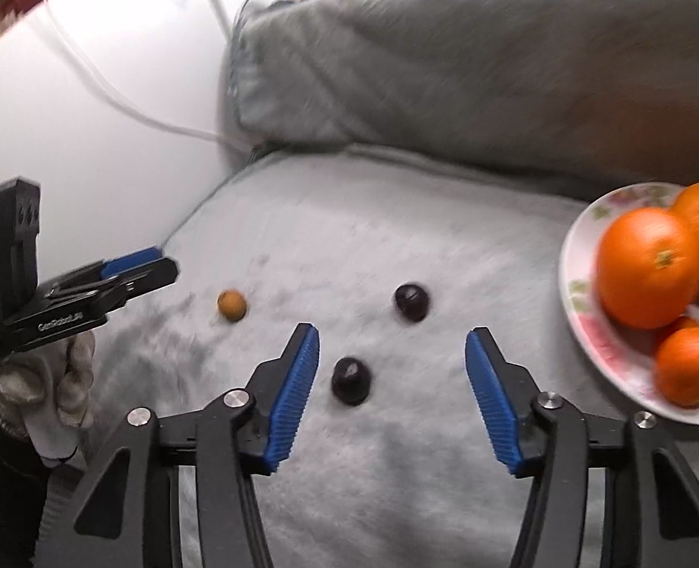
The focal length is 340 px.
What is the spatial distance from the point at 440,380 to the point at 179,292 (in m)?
0.275

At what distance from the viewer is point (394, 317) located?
226 mm

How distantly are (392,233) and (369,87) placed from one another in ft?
0.464

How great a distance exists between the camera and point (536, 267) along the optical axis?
0.206 m

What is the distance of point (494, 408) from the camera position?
0.083 metres

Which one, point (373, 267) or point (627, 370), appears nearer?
point (627, 370)

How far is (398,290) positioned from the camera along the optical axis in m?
0.220

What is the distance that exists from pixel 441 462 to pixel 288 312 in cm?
16.0

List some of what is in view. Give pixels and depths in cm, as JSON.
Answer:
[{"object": "dark plum", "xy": [349, 380], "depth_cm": 18.8}, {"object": "brown fruit", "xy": [231, 303], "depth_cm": 27.2}, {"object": "floral plate", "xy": [609, 363], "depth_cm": 12.5}]

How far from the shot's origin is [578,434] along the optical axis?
0.059m

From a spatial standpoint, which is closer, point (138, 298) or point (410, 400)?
point (410, 400)

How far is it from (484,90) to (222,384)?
292mm

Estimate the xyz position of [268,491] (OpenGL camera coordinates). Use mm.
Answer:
(-51, -124, -173)

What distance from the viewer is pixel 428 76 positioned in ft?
0.757

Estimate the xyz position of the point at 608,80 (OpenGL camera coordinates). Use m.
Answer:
(0.157, 0.123, -0.136)

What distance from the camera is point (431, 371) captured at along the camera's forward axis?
19.3 centimetres

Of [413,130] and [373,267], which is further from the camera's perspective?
[413,130]

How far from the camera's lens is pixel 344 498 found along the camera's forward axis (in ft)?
0.519
